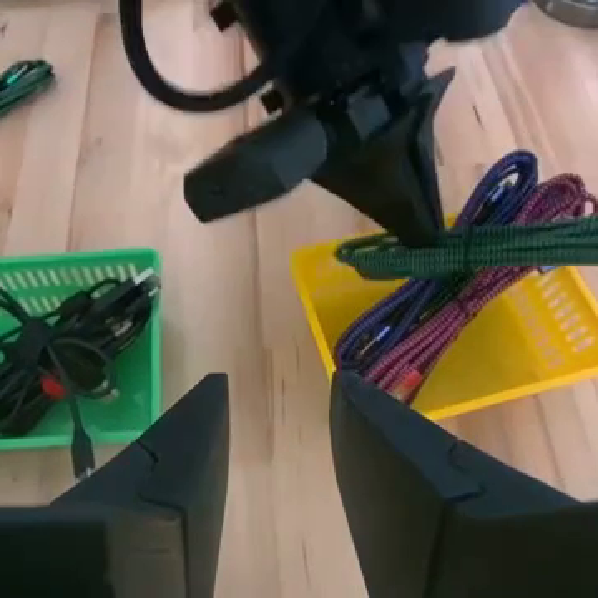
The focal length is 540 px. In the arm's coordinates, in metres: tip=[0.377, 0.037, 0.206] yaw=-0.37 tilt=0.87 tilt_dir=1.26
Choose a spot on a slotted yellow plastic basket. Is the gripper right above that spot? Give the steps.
Slotted yellow plastic basket: at (535, 339)
Spot straight below the gripper: (277, 527)
Offset right in the image ≈ 0.162 m
Offset up in the image ≈ 0.105 m
Image right, in the arm's axes = (cos(yaw), sin(yaw)) = (cos(-0.37), sin(-0.37)) = (0.932, -0.362)
Image up, in the arm's axes = (-sin(yaw), cos(yaw)) = (0.362, 0.932)
Move = offset right × image right + offset up × image up = 0.162 × (0.932, -0.362) + 0.105 × (0.362, 0.932) = (0.189, 0.039) m
Goal = tip + move = (0.377, 0.037) + (0.189, 0.039) = (0.566, 0.076) m
Distance to move = √(0.189² + 0.039²) = 0.193 m
Lined up (within 0.02 m)? 0.193 ≥ 0.02, so no
